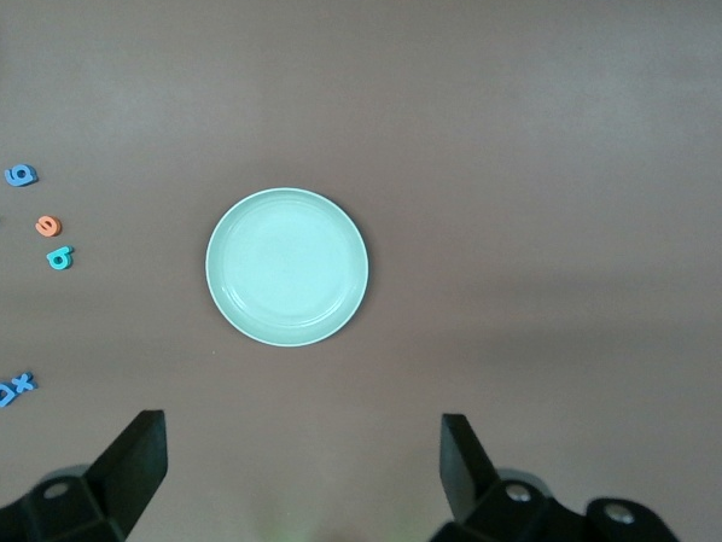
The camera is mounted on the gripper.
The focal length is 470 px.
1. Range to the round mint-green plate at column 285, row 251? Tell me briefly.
Somewhere near 587 millimeters.
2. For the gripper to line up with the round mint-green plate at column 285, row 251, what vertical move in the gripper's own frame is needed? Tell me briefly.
Estimate: 14 millimeters up.
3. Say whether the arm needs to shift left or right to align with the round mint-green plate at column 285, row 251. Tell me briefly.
Looks like left.
